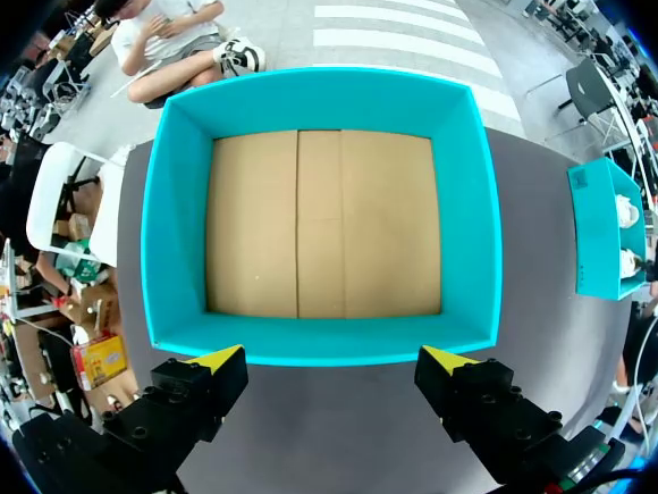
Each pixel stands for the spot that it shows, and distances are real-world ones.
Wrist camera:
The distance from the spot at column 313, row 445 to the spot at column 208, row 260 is 37 centimetres.
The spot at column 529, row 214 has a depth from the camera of 34 centimetres.
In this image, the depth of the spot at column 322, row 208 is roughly 34 centimetres.
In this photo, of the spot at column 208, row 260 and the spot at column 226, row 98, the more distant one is the spot at column 208, row 260.
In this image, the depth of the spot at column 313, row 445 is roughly 32 centimetres.
